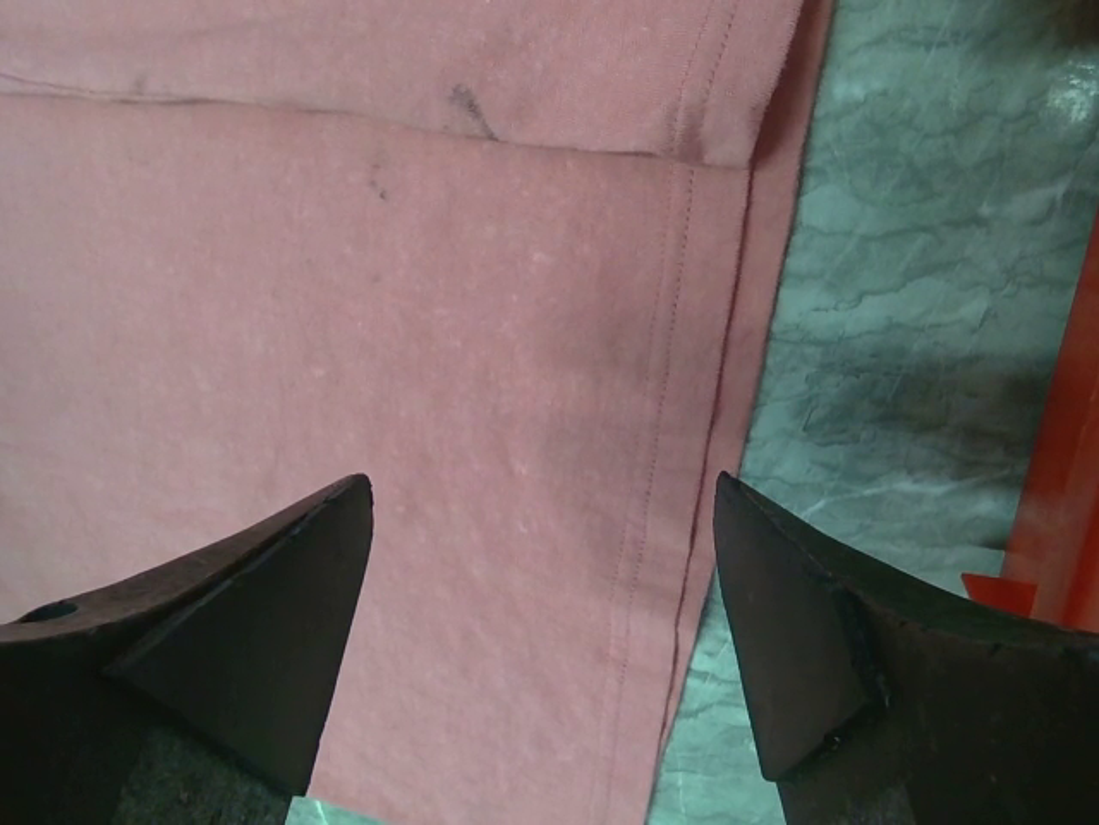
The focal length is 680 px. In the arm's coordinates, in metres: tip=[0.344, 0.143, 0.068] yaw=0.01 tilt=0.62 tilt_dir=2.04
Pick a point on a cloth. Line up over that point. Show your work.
Cloth: pixel (265, 301)
Going straight down, the gripper lands at: (605, 414)
Error right in the image: about -0.116 m
Error up in the image: about 0.029 m
Image right, in the arm's axes = (cos(yaw), sin(yaw)) = (cos(0.01), sin(0.01)) = (1.000, 0.010)
Image up, in the arm's axes = (-sin(yaw), cos(yaw)) = (-0.010, 1.000)
Move = error right * image right + error up * image up = -0.116 * (1.000, 0.010) + 0.029 * (-0.010, 1.000) = (-0.116, 0.028) m
Goal = tip + move = (0.344, 0.143) + (-0.116, 0.028) = (0.228, 0.171) m
Length of the move = sqrt((-0.116)^2 + 0.028^2) = 0.119 m
Lined up to begin with (within 0.02 m)? 0.119 >= 0.02, so no
